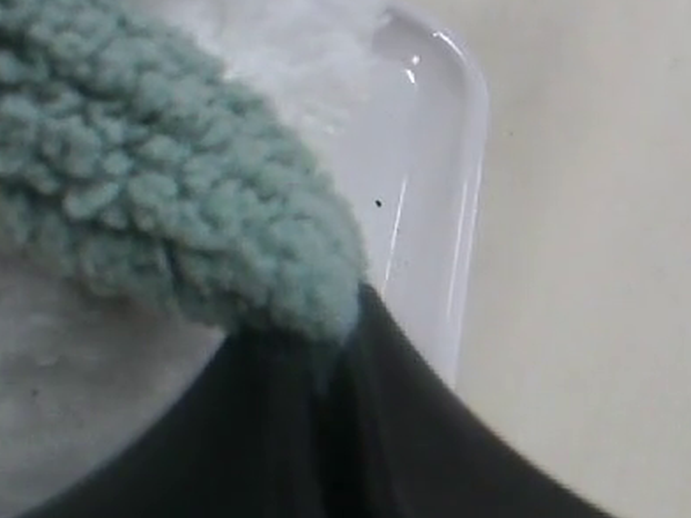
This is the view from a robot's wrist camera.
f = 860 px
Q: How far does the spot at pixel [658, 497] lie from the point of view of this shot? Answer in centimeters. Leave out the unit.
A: 24.1
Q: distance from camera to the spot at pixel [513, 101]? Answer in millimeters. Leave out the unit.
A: 292
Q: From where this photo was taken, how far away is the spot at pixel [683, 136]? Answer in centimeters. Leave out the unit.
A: 31.9
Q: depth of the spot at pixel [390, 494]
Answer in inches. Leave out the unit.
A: 2.8
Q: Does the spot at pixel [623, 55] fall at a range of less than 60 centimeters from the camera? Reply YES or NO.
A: YES
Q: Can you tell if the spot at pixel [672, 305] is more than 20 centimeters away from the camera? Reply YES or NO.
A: YES
